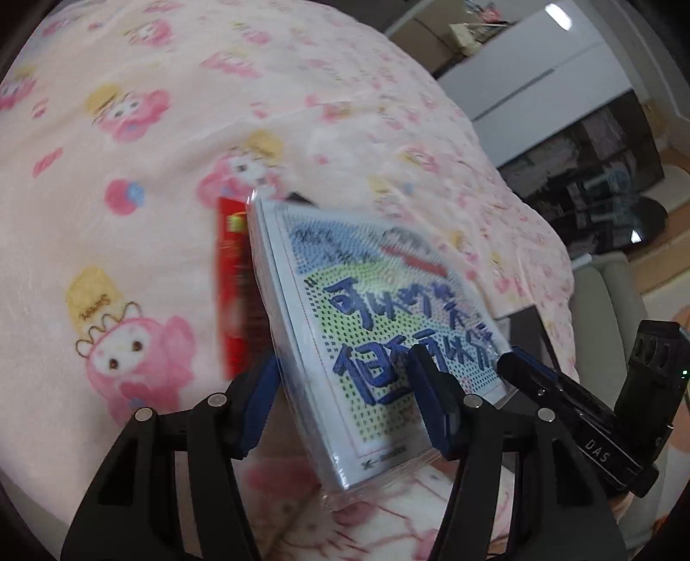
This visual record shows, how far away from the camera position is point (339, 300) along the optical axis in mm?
135

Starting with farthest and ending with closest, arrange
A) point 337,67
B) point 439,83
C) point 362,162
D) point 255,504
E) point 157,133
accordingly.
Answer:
1. point 439,83
2. point 337,67
3. point 362,162
4. point 157,133
5. point 255,504

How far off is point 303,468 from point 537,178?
220.0 cm

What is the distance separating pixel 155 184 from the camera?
0.154m

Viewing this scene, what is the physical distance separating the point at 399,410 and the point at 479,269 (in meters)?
0.452

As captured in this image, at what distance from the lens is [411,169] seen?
42.6 centimetres

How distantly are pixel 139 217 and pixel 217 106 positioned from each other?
155mm

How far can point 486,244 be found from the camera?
0.556 meters

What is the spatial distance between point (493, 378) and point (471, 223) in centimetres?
46.7

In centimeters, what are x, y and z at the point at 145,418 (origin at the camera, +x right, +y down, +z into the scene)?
(-6.6, 4.5, 6.2)

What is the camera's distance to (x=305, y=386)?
0.101m

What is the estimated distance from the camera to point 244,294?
0.570ft

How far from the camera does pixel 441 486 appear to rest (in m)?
0.218

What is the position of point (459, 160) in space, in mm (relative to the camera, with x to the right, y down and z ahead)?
(342, -364, 668)

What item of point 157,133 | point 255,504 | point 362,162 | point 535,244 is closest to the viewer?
point 255,504

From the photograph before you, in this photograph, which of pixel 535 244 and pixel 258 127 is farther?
pixel 535 244

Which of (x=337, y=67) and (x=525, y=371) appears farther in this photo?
(x=337, y=67)

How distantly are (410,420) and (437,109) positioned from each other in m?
0.957

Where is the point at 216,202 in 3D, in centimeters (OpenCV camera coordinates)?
(-9.8, -6.3, 18.2)

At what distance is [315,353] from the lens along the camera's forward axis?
0.111m

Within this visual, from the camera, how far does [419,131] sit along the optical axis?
561 millimetres

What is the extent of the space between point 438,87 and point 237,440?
1235mm

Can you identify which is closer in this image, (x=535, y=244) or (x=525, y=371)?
(x=525, y=371)
